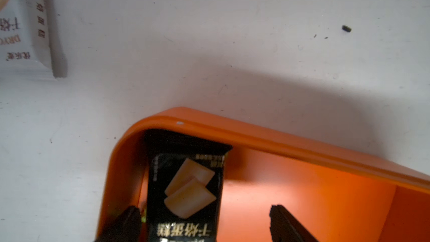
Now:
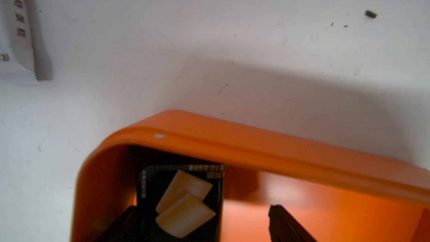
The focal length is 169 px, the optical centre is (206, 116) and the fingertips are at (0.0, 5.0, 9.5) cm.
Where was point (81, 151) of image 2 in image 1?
[91, 144]
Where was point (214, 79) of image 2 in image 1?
[215, 80]
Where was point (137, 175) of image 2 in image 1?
[150, 161]
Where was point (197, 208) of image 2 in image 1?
[200, 192]
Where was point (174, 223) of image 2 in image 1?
[180, 205]
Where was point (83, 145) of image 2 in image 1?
[92, 139]
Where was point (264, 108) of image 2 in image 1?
[258, 106]
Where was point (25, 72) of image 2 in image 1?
[43, 69]
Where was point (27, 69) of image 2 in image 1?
[46, 66]
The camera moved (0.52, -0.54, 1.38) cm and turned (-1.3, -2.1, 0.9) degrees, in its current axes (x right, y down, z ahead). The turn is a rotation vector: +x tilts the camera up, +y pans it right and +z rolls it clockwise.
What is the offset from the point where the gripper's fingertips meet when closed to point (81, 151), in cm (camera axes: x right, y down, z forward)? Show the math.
Match in image 1: (91, 144)
Lens distortion: small
With the camera's turn undone = (91, 144) rotated by (1.3, 2.1, -0.9) degrees = (101, 141)
Shift in x = 101 - 81 = 20 px
Pixels from centre = 101 - 206 = -105 px
Depth = (focal length · move right - pixels from centre · move ahead) / shift = (169 · 0.52 - (-105) · 1.38) / 20 = (87.88 - (-144.9)) / 20 = 232.78 / 20 = 11.6 cm
Right of the camera = (x - centre x) · depth / focal length = (81 - 206) · 11.6 / 169 = -8.6 cm
Down from the camera = (y - centre y) · depth / focal length = (151 - 116) · 11.6 / 169 = 2.4 cm
Offset = (right, down, depth) - fingertips = (-8.6, 2.4, 11.6) - (0.0, 5.0, 9.5) = (-8.6, -2.6, 2.1) cm
Between the fingers? no
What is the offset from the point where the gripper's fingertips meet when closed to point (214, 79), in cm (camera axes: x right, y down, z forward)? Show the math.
Match in image 1: (215, 80)
Lens distortion: small
With the camera's turn undone = (215, 80) rotated by (1.3, 2.1, -0.9) degrees = (221, 76)
Shift in x = 221 - 214 = 7 px, too small to triangulate
Estimated depth ≈ 10.6 cm
Right of the camera = (x - centre x) · depth / focal length = (214 - 206) · 10.6 / 169 = 0.5 cm
Down from the camera = (y - centre y) · depth / focal length = (79 - 116) · 10.6 / 169 = -2.3 cm
Offset = (right, down, depth) - fingertips = (0.5, -2.3, 10.6) - (0.0, 5.0, 9.5) = (0.5, -7.3, 1.1) cm
Between the fingers? no
